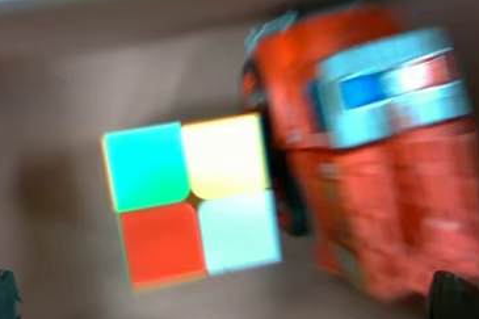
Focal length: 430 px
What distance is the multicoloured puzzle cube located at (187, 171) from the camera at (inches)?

4.7 inches.

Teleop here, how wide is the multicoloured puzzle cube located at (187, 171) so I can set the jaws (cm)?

Looks like 4.4 centimeters.

